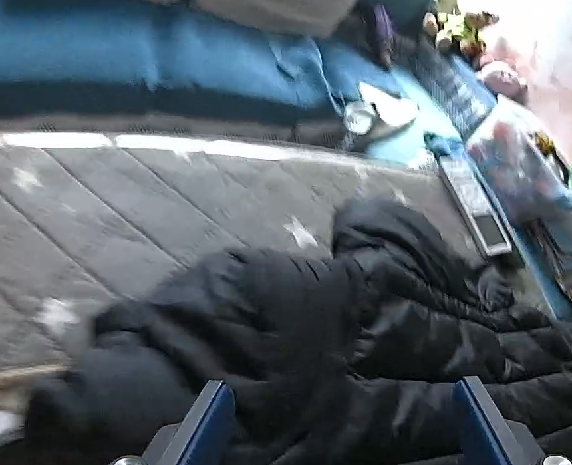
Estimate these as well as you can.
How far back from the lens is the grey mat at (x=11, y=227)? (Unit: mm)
about 273 millimeters
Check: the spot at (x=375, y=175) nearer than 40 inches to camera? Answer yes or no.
yes
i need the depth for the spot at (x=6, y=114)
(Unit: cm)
about 81.9 centimeters
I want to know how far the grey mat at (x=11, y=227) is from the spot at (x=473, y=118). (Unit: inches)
about 70.4 inches
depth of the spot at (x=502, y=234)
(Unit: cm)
about 56.0 centimeters
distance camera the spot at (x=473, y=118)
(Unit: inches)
about 64.4 inches
